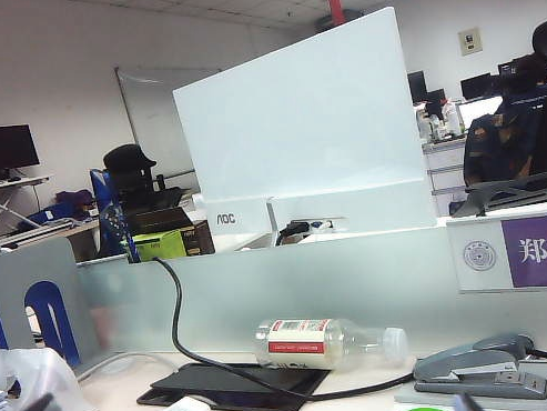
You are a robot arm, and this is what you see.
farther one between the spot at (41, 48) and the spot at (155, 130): the spot at (155, 130)
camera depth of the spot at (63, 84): 4.44 m
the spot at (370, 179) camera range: 0.78 m
